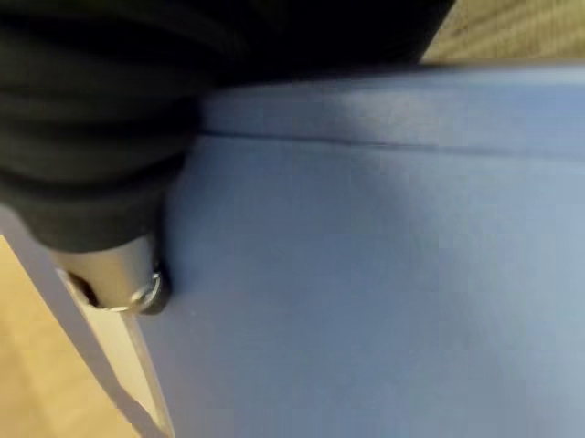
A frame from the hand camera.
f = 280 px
<question>What's the camera depth reading for the spot at pixel column 128, row 286? Give it in centimetres.</question>
<answer>Its depth is about 9.4 cm.</answer>
<question>What's the camera depth reading for the spot at pixel column 235, row 237? Give it in centimetres.</question>
<answer>Its depth is about 7.7 cm.</answer>
<question>What's the camera depth reading for the spot at pixel column 99, row 357? Give it in centimetres.</question>
<answer>Its depth is about 21.0 cm.</answer>
<question>What's the camera depth reading for the spot at pixel column 206, row 287? Give it in centimetres.</question>
<answer>Its depth is about 9.4 cm.</answer>
